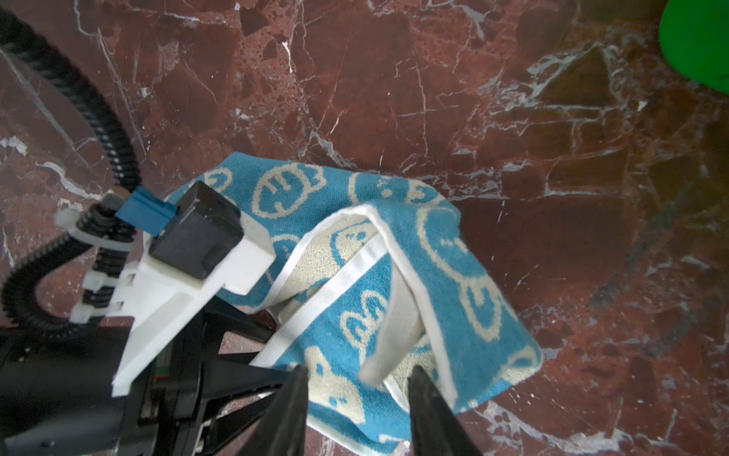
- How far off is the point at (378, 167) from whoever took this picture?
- 205 millimeters
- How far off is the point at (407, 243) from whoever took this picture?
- 115 millimeters
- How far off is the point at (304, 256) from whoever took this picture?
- 175 millimeters
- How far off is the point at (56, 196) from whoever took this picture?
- 279 millimeters
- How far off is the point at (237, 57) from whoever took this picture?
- 232 millimeters
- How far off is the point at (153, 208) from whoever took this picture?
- 102 millimeters
